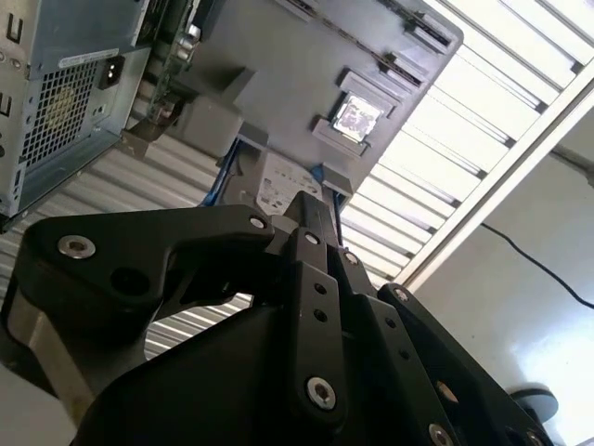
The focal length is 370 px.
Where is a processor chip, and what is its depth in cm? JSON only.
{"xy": [357, 116], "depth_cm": 32.9}
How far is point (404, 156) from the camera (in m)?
0.37
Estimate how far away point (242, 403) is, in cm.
6.2
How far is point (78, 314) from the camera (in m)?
0.07
